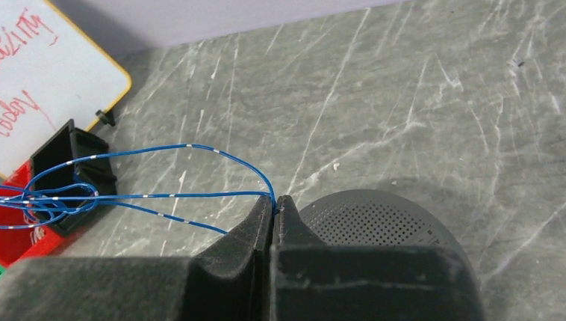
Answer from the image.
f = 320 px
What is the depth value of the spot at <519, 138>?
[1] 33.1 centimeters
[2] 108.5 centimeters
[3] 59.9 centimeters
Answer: 1
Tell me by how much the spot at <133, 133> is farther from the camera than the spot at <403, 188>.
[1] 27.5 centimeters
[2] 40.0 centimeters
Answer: 1
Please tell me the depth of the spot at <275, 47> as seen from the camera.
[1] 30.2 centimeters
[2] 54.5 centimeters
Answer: 2
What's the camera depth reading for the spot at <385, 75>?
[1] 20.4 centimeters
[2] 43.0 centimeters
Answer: 2
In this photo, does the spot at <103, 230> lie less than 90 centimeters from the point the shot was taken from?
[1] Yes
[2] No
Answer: 1
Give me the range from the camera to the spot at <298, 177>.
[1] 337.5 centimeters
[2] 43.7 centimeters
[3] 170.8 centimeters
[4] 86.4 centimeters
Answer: 2
